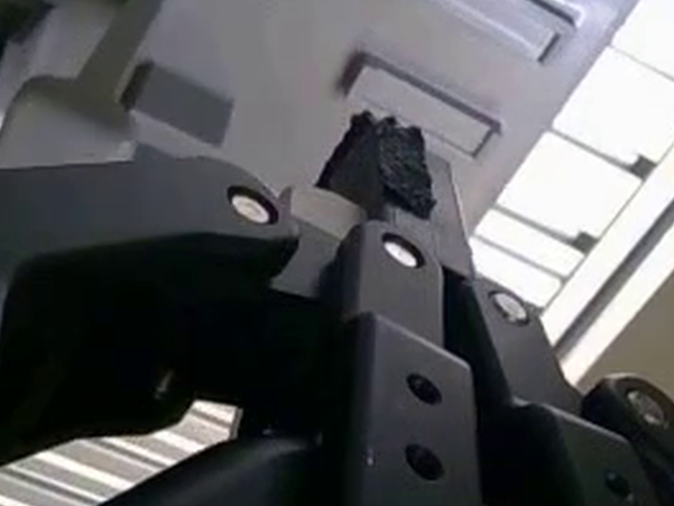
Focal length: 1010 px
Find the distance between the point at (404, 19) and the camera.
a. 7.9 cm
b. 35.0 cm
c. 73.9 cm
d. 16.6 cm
b
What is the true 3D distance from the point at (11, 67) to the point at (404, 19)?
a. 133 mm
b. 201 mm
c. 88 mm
a
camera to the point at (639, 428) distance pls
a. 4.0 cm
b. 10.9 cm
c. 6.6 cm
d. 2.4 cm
b
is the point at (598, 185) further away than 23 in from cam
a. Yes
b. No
b
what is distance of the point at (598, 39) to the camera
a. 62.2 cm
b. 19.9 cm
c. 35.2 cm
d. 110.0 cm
c
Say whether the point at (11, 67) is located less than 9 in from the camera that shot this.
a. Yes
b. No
b
